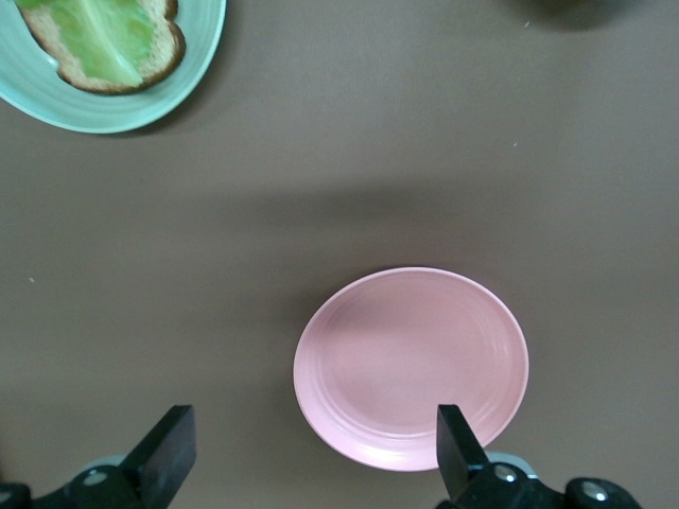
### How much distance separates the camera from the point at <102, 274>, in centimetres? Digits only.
35.1

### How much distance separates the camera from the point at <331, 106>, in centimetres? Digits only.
30.7

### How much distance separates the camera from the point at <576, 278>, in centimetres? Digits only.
34.4

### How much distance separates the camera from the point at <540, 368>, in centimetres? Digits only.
37.1

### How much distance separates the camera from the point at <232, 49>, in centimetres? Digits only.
29.6

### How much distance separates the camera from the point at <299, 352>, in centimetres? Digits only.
34.8

